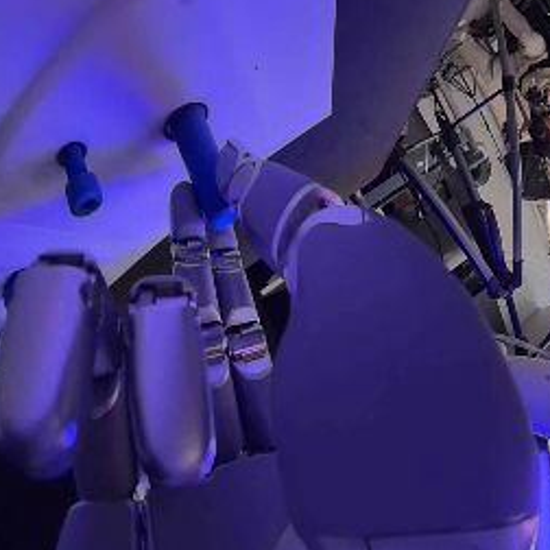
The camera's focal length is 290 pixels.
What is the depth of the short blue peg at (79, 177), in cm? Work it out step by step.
True span: about 2.4 cm
Opposite edges: (72, 143), (88, 216)
Span in the image = sqrt((88 - 72)^2 + (216 - 143)^2) = 75 px
Depth = focal length * true span / span in the image = 290 * 2.4 / 75 = 9.3 cm
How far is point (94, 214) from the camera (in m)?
0.13
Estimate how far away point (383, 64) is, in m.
0.19
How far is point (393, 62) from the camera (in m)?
0.20
